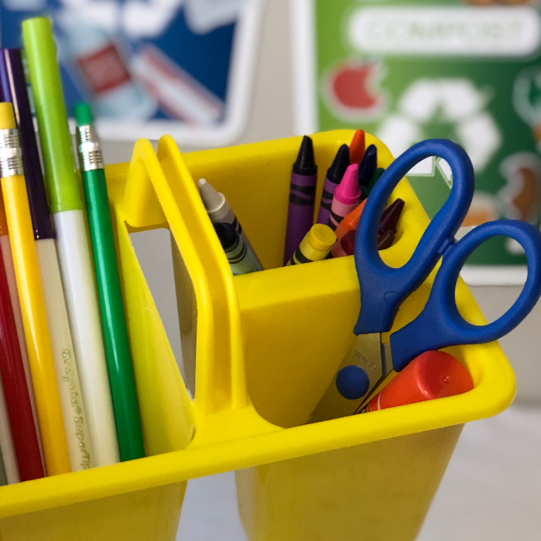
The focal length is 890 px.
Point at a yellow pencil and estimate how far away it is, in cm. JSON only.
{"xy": [30, 292], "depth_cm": 27.1}
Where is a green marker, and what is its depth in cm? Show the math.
Location: (77, 234)
Endpoints: (31, 21), (130, 457)
Size in pixels = sqrt((130 - 31)^2 + (457 - 21)^2) = 447 px
Physical size ≈ 14.1 cm
Depth = focal length * physical size / size in pixels = 890 * 14.1 / 447 = 28.1 cm
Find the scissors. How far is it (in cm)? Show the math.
Location: (414, 273)
Endpoints: (344, 416), (474, 174)
Size in pixels = sqrt((474 - 344)^2 + (416 - 174)^2) = 275 px
Physical size ≈ 7.5 cm
Depth = focal length * physical size / size in pixels = 890 * 7.5 / 275 = 24.3 cm
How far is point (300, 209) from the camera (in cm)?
29.0
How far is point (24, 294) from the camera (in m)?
0.27
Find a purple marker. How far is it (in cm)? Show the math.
Location: (27, 127)
Endpoints: (4, 48), (47, 238)
Size in pixels = sqrt((47 - 4)^2 + (238 - 48)^2) = 195 px
Physical size ≈ 6.1 cm
Depth = focal length * physical size / size in pixels = 890 * 6.1 / 195 = 27.8 cm
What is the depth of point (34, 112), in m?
0.28
